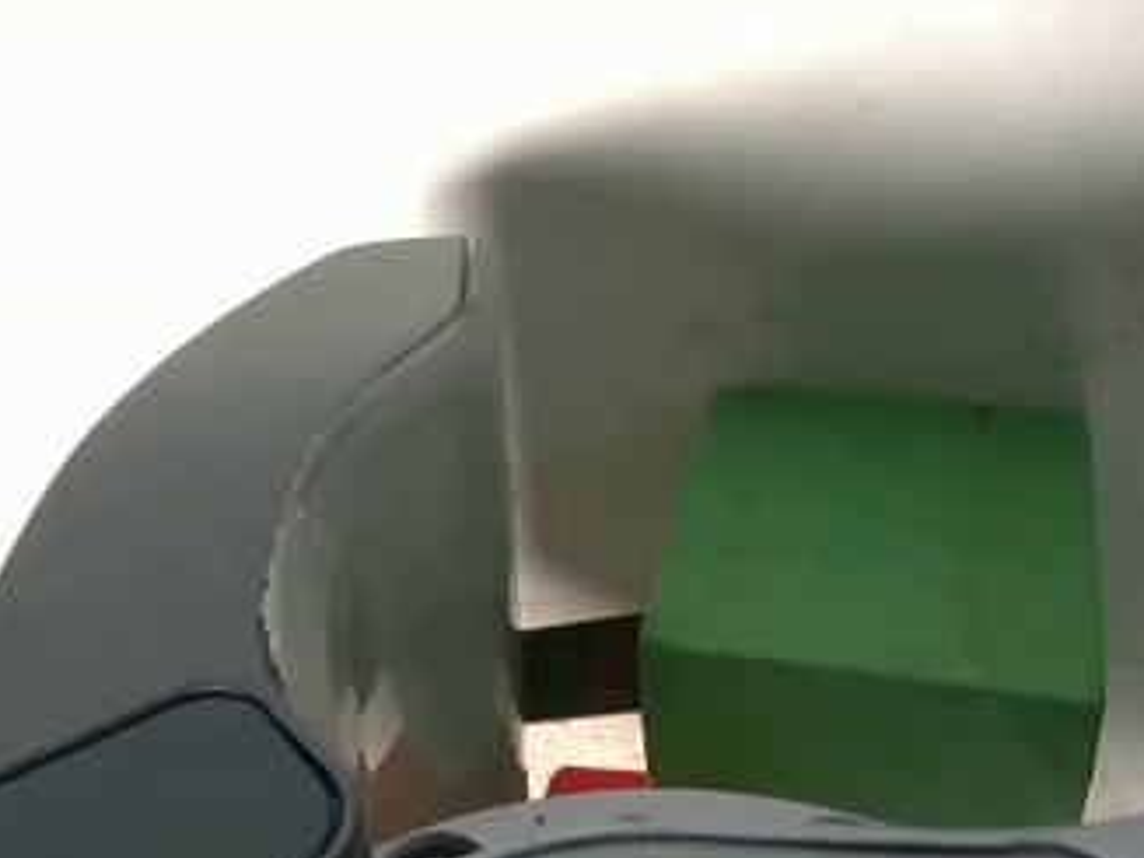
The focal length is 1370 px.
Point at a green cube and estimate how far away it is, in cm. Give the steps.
Pixel: (883, 590)
Edge pixels: (656, 588), (1102, 625)
Size in the image = √((1102 - 656)² + (625 - 588)²) = 448 px
Real size ≈ 3.9 cm
Distance from the camera = focal length · real size / size in the image = 1370 · 3.9 / 448 = 11.9 cm
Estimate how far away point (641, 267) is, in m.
0.148
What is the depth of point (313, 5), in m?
0.141
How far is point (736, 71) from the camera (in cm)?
13.2
